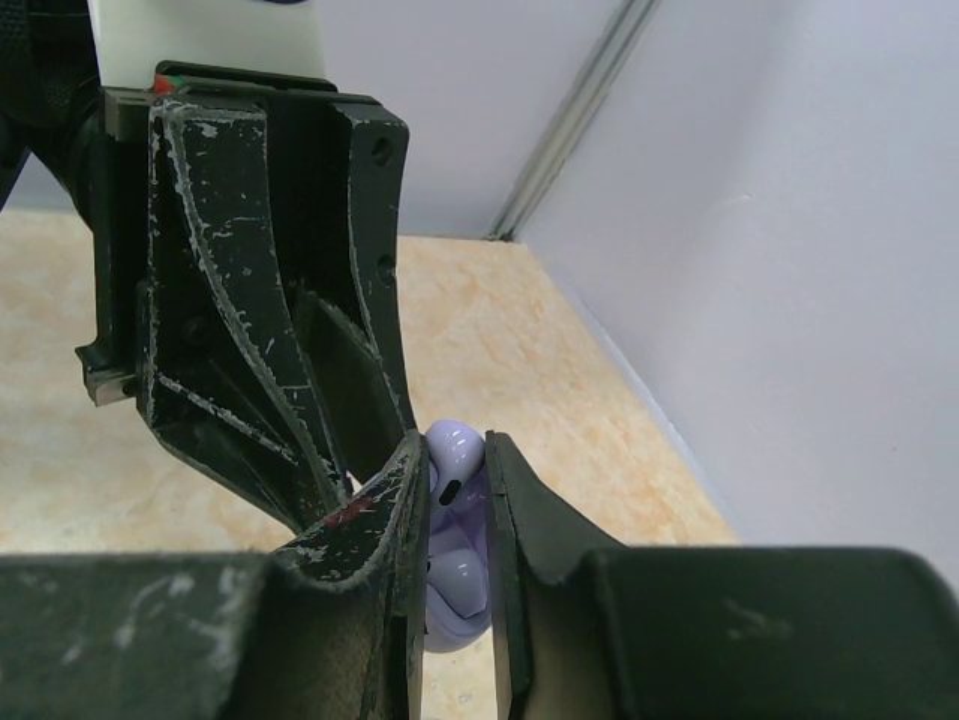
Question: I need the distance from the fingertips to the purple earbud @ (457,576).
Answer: 0.032 m

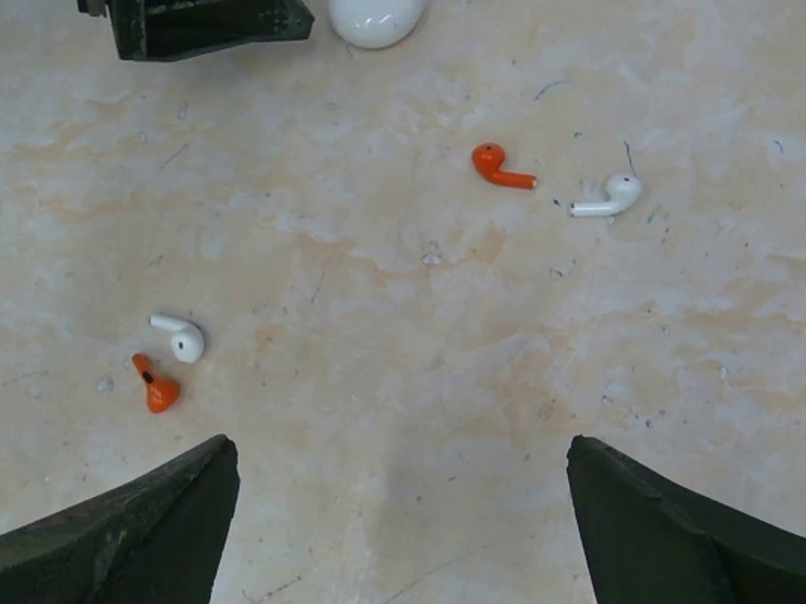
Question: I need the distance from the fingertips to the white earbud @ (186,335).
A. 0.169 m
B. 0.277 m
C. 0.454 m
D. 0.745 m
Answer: A

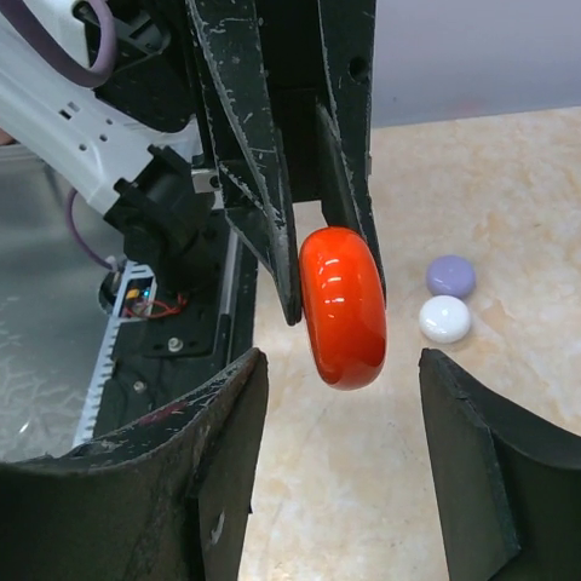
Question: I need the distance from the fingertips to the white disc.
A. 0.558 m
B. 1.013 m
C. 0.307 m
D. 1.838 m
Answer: C

